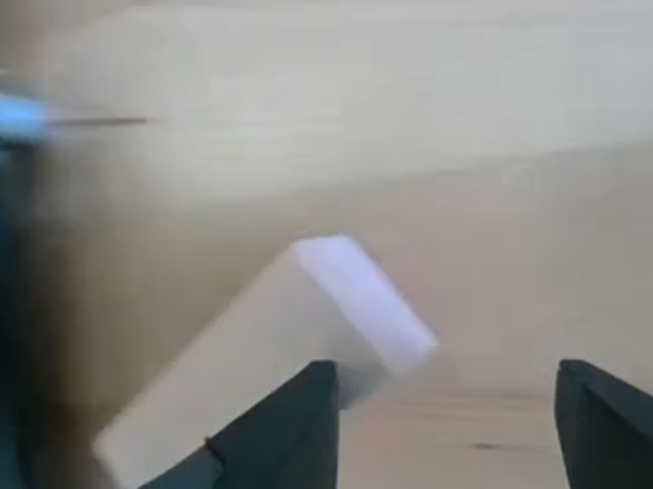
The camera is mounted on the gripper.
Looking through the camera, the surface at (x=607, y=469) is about 80mm away.
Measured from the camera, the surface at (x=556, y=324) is 130mm away.
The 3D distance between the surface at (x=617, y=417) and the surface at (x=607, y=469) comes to 8mm.
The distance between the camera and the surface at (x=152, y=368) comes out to 173mm.
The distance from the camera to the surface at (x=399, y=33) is 145mm.
